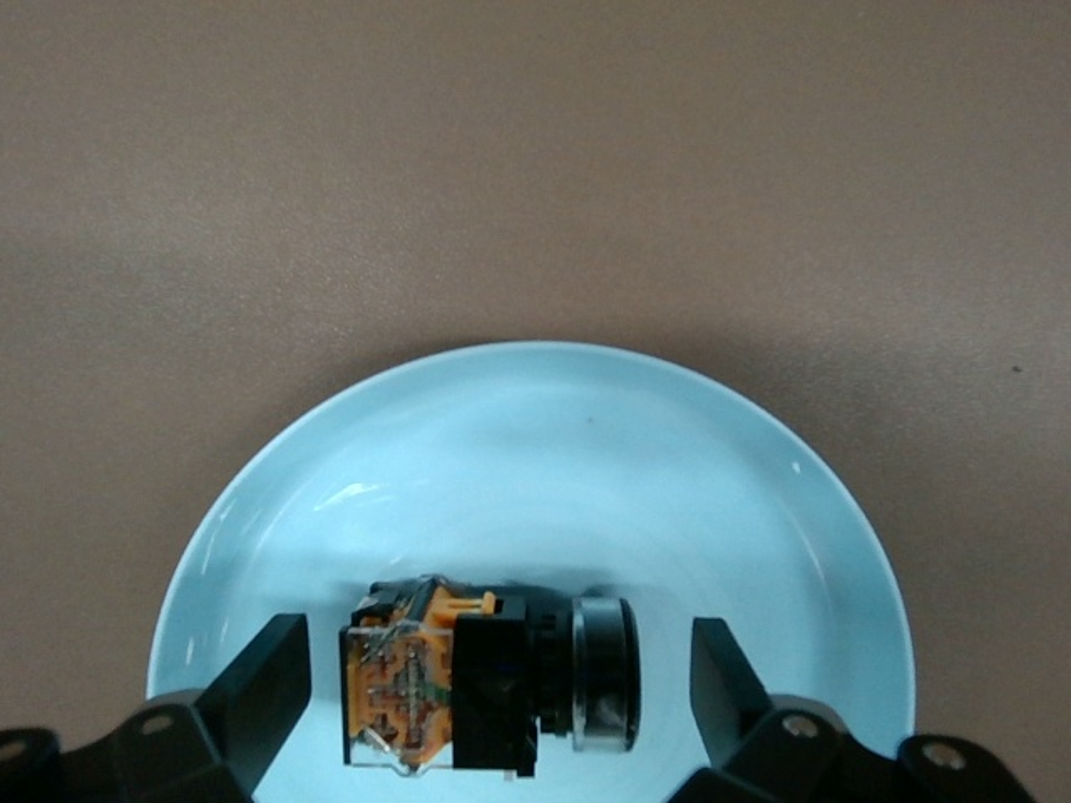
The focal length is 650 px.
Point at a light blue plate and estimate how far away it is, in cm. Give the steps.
Position in the image: (571, 467)
Edges: (176, 572), (891, 572)
Apparent span = 891 - 176 = 715 px
Actual span ≈ 17.0 cm
Depth = focal length * actual span / apparent span = 650 * 17.0 / 715 = 15.5 cm
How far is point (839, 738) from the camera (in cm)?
10.2
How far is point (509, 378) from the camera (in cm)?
15.8
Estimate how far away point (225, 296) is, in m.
0.162
